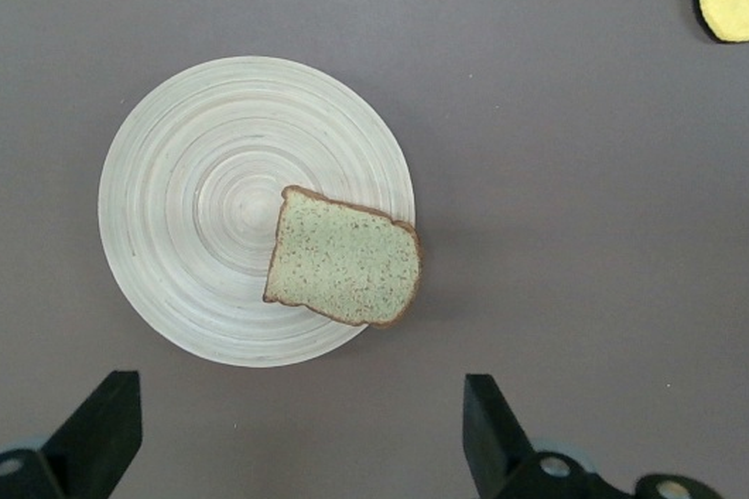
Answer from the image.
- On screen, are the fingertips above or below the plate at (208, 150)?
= below
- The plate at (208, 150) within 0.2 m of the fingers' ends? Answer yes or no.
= no
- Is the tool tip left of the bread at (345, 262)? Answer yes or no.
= yes
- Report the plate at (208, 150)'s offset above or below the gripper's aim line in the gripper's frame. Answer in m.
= 0.056 up
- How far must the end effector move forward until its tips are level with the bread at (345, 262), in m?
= 0.343
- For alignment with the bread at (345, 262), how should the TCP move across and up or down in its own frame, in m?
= 0.015 to the right / 0.047 down
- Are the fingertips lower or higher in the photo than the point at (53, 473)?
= higher
